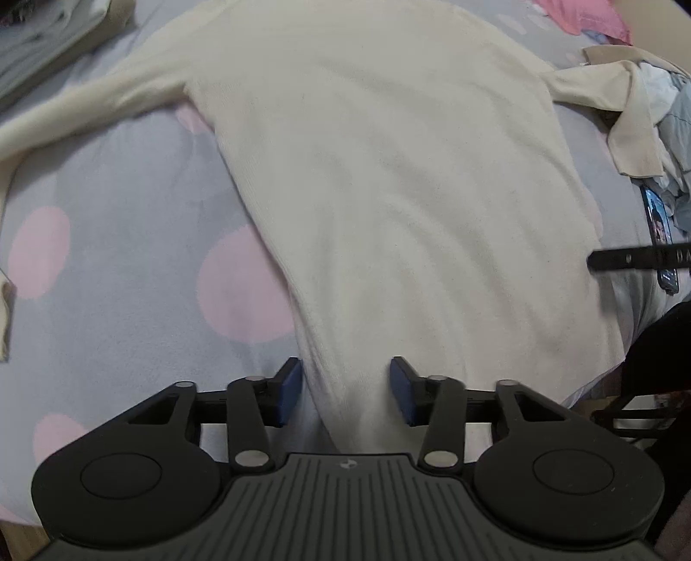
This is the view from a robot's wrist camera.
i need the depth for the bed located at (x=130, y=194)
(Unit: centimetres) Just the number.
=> 18.2
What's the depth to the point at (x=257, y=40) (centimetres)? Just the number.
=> 23.9
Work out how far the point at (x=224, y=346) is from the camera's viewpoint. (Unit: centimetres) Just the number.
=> 17.4
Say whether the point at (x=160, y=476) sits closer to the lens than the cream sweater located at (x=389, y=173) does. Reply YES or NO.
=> YES
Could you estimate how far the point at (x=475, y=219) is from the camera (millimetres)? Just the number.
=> 222
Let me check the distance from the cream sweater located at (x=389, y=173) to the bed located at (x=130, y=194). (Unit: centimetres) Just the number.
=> 18.5
